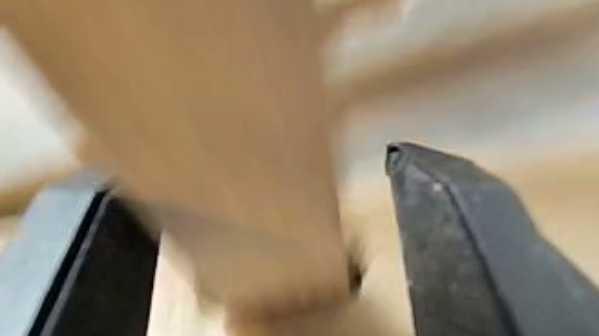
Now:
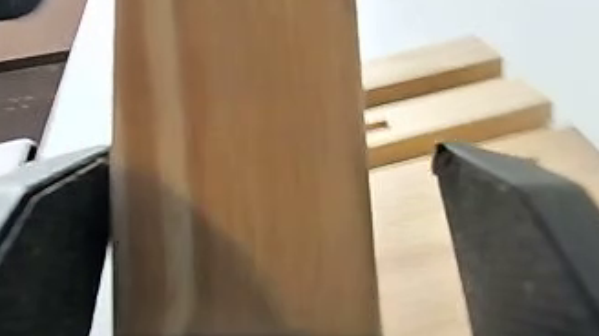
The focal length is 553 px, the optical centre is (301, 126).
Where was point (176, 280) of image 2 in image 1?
moved
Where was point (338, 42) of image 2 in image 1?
moved
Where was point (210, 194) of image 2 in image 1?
moved
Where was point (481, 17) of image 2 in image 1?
out of view
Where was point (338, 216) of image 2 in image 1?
moved
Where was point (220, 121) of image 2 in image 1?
moved
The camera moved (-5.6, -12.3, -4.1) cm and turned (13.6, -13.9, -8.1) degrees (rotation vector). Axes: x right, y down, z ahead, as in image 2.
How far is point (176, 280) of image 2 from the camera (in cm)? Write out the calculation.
In image 1: it moved, so can't triangulate
Depth by eye ≈ 7.3 cm
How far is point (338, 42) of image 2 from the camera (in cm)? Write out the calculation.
In image 1: it moved, so can't triangulate
Depth by eye ≈ 8.3 cm
